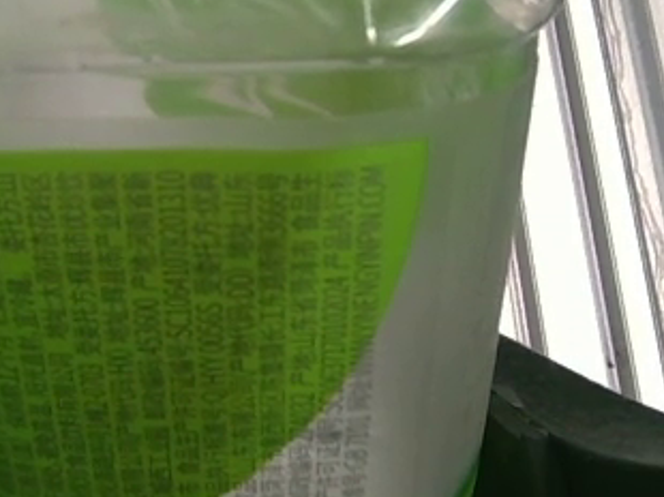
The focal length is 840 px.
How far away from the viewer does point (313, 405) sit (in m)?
0.06

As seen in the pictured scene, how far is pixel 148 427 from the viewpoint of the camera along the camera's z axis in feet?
0.20

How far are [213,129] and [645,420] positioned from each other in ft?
0.18

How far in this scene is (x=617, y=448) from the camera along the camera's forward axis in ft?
0.24

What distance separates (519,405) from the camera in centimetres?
8.7

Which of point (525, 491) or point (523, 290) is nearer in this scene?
point (525, 491)

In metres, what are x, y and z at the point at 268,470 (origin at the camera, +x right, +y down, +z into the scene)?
(-0.005, 0.017, 0.065)

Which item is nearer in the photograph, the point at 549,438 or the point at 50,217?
the point at 50,217

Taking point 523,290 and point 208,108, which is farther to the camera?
point 523,290

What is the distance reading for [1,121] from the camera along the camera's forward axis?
0.05 meters

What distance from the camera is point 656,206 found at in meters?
0.33

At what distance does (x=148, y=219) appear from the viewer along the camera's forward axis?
0.05 meters

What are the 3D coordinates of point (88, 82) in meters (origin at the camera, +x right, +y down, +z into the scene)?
(-0.016, -0.011, 0.053)

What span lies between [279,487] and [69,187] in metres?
0.03

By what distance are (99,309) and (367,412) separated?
0.02 metres

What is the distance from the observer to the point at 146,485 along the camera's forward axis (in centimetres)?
6.5

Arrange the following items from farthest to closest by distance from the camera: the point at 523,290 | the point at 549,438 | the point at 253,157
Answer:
1. the point at 523,290
2. the point at 549,438
3. the point at 253,157

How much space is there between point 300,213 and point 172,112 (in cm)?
1.1

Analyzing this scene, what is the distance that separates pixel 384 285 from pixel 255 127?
0.048 ft

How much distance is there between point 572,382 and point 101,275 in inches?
2.25

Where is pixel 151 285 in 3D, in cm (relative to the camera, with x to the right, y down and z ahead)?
(-1.2, 0.3, 5.6)

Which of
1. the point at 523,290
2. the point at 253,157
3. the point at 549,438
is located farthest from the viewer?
the point at 523,290

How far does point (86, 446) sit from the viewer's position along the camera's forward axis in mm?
63
